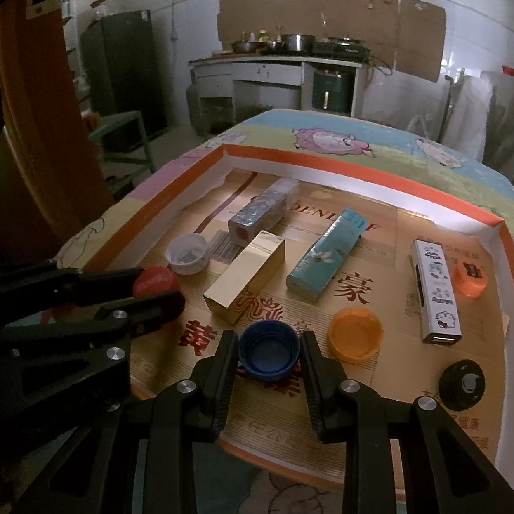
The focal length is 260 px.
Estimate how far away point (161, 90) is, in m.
1.99
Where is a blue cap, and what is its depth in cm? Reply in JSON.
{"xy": [269, 349], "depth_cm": 12.6}
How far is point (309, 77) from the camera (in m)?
1.22
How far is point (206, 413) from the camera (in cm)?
7.1
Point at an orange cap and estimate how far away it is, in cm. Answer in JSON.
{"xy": [354, 333], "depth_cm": 12.8}
